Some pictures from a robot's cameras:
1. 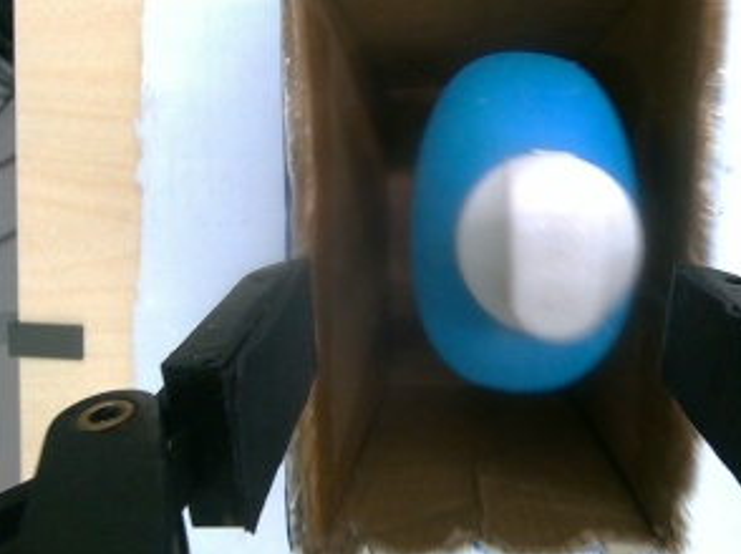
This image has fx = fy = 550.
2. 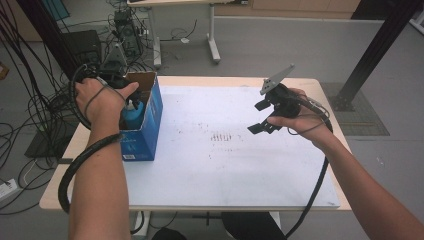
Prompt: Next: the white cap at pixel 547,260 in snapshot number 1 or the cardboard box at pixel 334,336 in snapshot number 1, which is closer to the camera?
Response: The white cap

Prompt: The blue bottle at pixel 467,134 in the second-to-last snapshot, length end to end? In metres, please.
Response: 0.082 metres

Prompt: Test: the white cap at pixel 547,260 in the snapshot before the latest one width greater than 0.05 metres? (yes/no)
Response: No

